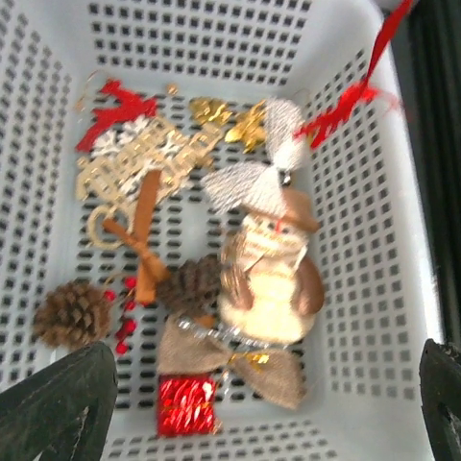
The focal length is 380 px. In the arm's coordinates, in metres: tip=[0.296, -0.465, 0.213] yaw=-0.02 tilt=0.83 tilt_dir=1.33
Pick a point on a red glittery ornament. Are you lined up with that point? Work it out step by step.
Red glittery ornament: at (186, 398)
Where the gripper would land, going straight down: (212, 368)
Offset right in the image ~ -0.016 m
Offset up in the image ~ -0.017 m
Image right, in the arm's axes = (cos(yaw), sin(yaw)) = (cos(-0.02), sin(-0.02)) = (1.000, -0.020)
Image up, in the arm's axes = (-sin(yaw), cos(yaw)) = (0.020, 1.000)
Move = offset right * image right + offset up * image up = -0.016 * (1.000, -0.020) + (-0.017) * (0.020, 1.000) = (-0.016, -0.017) m
New position = tip + move = (0.296, -0.465) + (-0.016, -0.017) = (0.280, -0.482) m
Length of the move = sqrt((-0.016)**2 + (-0.017)**2) = 0.023 m
Lined up (within 0.02 m)? 0.023 >= 0.02, so no
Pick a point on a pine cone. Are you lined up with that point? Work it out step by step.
Pine cone: at (71, 319)
Where the gripper would land, going straight down: (212, 368)
Offset right in the image ~ -0.090 m
Offset up in the image ~ 0.027 m
Image right, in the arm's axes = (cos(yaw), sin(yaw)) = (cos(-0.02), sin(-0.02)) = (1.000, -0.020)
Image up, in the arm's axes = (-sin(yaw), cos(yaw)) = (0.020, 1.000)
Move = offset right * image right + offset up * image up = -0.090 * (1.000, -0.020) + 0.027 * (0.020, 1.000) = (-0.089, 0.029) m
New position = tip + move = (0.296, -0.465) + (-0.089, 0.029) = (0.207, -0.436) m
Length of the move = sqrt((-0.089)**2 + 0.029**2) = 0.094 m
Lined up (within 0.02 m)? 0.094 >= 0.02, so no
